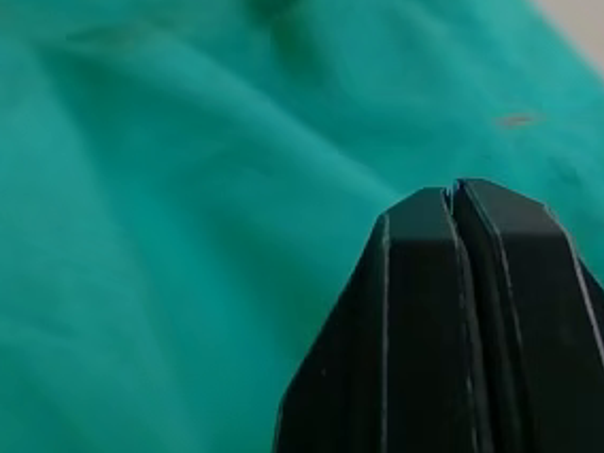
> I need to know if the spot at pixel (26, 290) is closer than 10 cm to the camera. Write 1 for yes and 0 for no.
0
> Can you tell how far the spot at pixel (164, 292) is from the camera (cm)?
17.1 cm.
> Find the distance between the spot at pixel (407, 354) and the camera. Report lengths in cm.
6.5 cm.
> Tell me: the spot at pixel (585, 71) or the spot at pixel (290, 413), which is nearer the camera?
The spot at pixel (290, 413).
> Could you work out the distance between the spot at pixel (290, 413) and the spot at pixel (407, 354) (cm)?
1.0 cm.
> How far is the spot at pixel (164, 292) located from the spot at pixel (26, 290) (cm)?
2.6 cm.
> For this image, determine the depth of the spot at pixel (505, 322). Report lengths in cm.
6.7 cm.
